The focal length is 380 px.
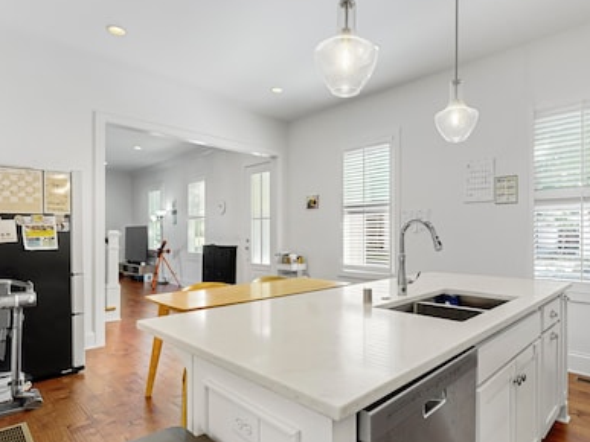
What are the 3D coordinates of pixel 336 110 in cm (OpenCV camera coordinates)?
(58, -146, 496)

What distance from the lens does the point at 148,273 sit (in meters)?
9.42

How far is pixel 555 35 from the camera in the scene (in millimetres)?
2985

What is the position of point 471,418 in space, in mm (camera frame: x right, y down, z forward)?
(568, 629, 1130)

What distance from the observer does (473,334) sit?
1144 mm

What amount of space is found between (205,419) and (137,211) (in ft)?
34.2

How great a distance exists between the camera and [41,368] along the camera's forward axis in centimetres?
318

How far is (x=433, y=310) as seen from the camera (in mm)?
1847

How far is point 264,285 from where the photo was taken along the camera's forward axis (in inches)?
113

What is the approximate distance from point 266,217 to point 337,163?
167 cm

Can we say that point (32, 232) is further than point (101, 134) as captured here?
No

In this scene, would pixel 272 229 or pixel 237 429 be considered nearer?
pixel 237 429

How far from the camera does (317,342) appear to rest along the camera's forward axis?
44.0 inches

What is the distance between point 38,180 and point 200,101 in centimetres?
206

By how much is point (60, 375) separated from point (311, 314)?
109 inches

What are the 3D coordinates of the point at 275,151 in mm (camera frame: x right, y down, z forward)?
(-245, -1006, 5546)

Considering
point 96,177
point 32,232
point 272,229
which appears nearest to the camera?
point 32,232

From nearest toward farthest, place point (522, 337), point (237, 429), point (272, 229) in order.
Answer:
point (237, 429) < point (522, 337) < point (272, 229)

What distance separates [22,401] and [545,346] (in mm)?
3289

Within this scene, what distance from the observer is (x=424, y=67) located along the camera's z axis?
3.73 meters

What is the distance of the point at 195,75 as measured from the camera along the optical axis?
4.23 m

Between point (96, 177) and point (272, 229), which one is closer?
point (96, 177)

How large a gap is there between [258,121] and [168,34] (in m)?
2.03
